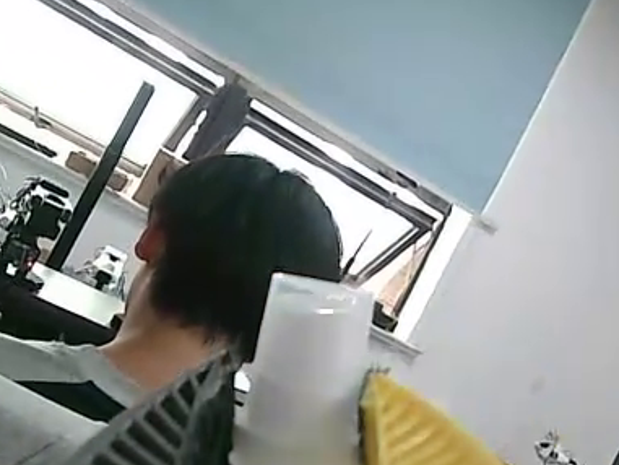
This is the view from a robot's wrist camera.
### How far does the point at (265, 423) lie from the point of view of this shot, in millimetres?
Maybe 124 millimetres.

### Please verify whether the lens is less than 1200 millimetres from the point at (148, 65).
nope

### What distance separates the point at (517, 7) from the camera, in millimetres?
Roughly 2418 millimetres.

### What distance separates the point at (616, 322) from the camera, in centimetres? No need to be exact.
Depth: 279 centimetres.

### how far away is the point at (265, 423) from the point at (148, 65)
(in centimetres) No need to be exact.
I'd say 214 centimetres.

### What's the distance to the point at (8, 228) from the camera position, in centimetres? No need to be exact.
109 centimetres, roughly.

